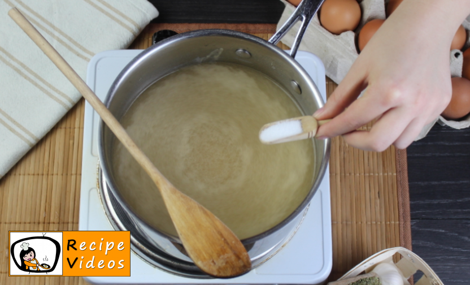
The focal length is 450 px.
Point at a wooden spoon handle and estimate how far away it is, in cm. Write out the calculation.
Pixel: (87, 94)
Opposite edges: (13, 8), (162, 181)
Size in the image = sqrt((162 - 13)**2 + (181 - 8)**2) = 228 px
Physical size ~ 17.7 cm
Depth = focal length * physical size / size in the image = 450 * 17.7 / 228 = 34.9 cm
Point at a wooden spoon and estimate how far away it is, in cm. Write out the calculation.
Pixel: (179, 207)
Opposite edges: (14, 8), (238, 275)
Size in the image = sqrt((238 - 14)**2 + (275 - 8)**2) = 349 px
Physical size ~ 26.6 cm
Depth = focal length * physical size / size in the image = 450 * 26.6 / 349 = 34.3 cm
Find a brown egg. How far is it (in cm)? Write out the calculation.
Pixel: (368, 31)
Opposite edges: (358, 45), (378, 18)
Size in the image = sqrt((378 - 358)**2 + (45 - 18)**2) = 34 px
Physical size ~ 3.7 cm
Depth = focal length * physical size / size in the image = 450 * 3.7 / 34 = 49.0 cm
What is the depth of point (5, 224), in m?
0.498
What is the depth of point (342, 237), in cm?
50.4
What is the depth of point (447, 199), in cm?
54.6
